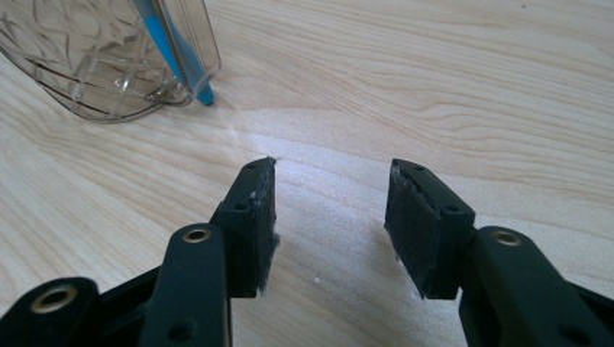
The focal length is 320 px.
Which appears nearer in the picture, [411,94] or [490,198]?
[490,198]

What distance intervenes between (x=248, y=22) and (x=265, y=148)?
96mm

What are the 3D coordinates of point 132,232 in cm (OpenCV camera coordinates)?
(-6.9, 2.3, 12.3)

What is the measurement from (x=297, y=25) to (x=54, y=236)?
15.9 cm

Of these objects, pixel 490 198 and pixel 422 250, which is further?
pixel 490 198

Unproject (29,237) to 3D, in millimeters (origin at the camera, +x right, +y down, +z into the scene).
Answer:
(-111, 26, 125)

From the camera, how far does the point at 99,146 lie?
0.147 metres

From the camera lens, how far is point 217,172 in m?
0.135

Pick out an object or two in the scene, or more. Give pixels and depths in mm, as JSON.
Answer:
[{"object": "toothbrush", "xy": [177, 55], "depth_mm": 116}, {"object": "mug", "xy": [102, 55], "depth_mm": 123}]

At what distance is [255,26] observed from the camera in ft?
0.613

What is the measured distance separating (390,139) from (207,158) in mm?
81

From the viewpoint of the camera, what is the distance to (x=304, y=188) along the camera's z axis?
0.128 metres

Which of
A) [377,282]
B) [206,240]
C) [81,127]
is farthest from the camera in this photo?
[81,127]

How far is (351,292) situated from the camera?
4.19 inches

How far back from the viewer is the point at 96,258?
119mm

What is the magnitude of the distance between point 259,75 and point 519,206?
0.429 feet

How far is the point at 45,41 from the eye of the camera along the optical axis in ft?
0.367

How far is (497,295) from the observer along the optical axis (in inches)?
2.21
